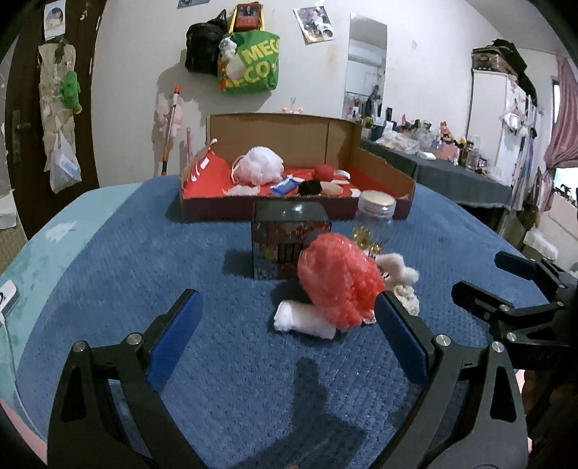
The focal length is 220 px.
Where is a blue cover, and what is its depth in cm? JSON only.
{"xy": [253, 396], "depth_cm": 11.2}
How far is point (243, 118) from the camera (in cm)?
45.3
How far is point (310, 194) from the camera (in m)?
0.359
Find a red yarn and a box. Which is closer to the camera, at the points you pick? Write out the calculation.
Red yarn: pixel (342, 282), depth ≈ 13.5 cm
Box: pixel (284, 227), depth ≈ 18.4 cm
Comparison: 13.5 < 18.4
Closer to the camera: red yarn
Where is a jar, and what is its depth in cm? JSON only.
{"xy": [376, 207], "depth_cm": 20.5}
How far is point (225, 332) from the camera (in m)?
0.153
